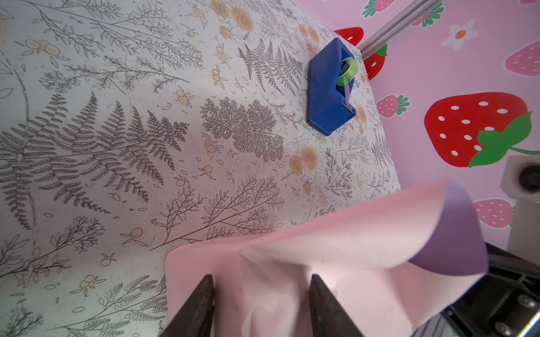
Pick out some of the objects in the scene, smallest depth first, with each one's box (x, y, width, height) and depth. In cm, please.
blue tape dispenser: [307, 38, 51, 98], 33.4 cm
green tape roll: [337, 57, 22, 29], 33.4 cm

